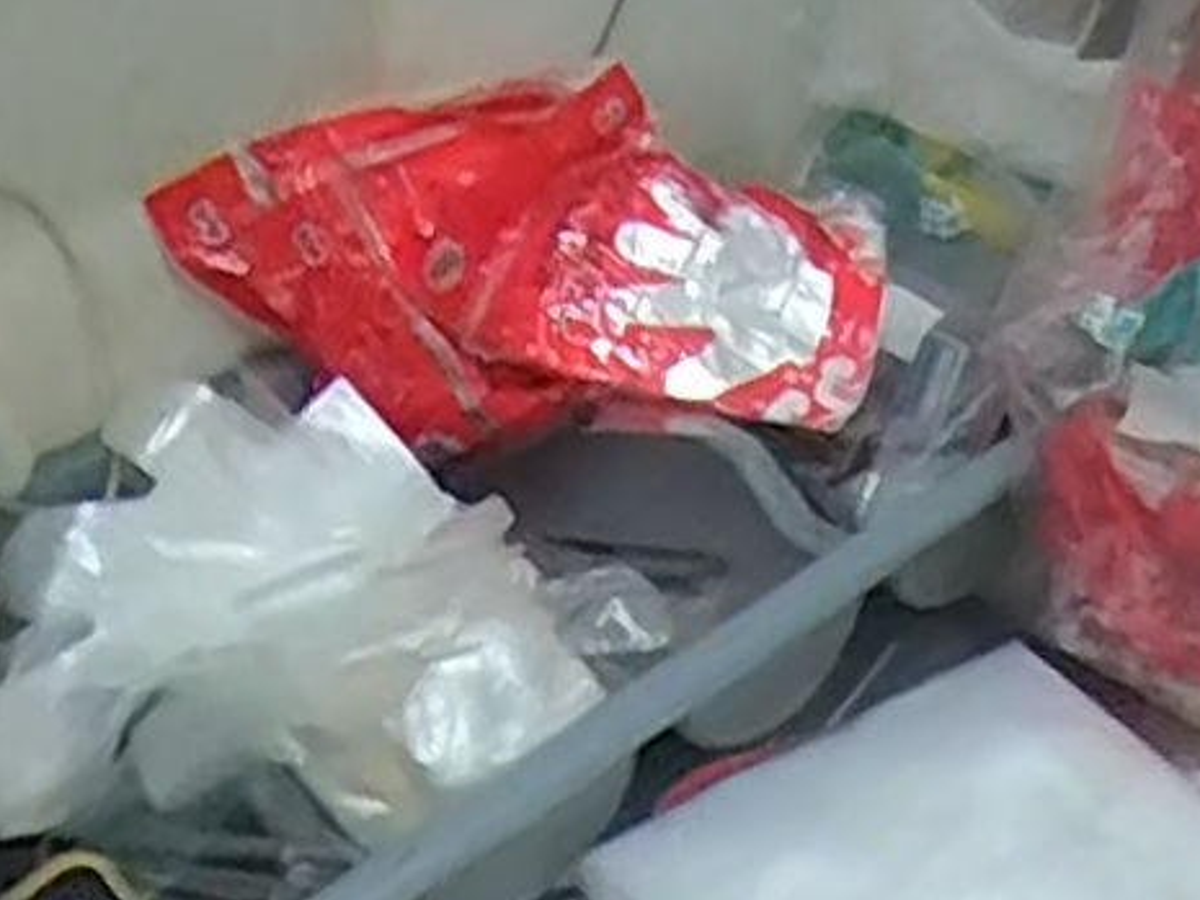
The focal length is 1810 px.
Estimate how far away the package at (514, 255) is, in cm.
83.2
